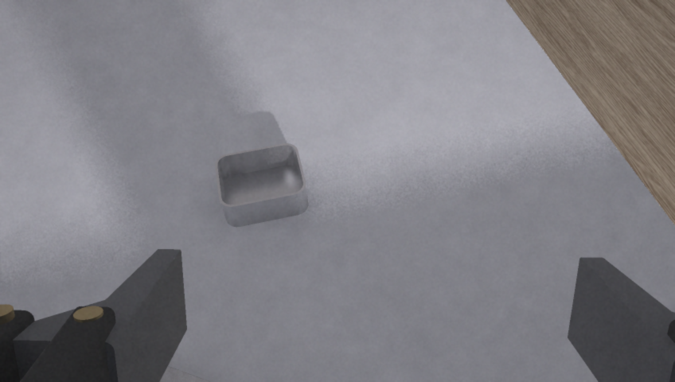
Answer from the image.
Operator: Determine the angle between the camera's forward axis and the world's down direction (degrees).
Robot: 38
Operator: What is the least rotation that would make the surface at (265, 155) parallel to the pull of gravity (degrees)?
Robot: 0
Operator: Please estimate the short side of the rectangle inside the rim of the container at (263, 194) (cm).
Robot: 6
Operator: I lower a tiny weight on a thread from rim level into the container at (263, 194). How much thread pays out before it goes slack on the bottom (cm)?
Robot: 3
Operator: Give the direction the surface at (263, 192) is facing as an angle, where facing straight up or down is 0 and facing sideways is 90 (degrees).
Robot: 0
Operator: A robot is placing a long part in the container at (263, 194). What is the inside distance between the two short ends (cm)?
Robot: 8
